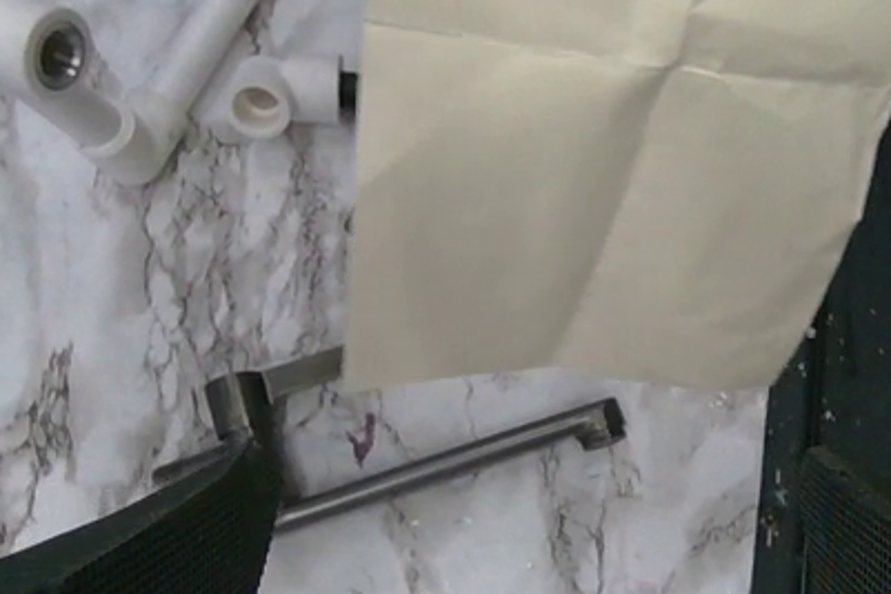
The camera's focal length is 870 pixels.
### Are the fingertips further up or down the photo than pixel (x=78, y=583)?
Up.

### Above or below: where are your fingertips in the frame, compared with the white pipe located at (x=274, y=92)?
Below.

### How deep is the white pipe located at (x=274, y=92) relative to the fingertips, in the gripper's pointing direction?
Around 0.312 m.

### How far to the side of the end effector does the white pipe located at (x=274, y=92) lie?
Left by 0.149 m.

